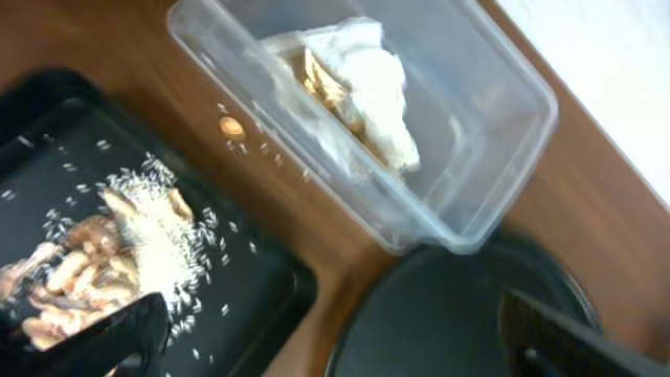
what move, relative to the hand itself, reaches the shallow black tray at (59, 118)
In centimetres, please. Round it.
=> Left 23 centimetres, up 0 centimetres, forward 20 centimetres
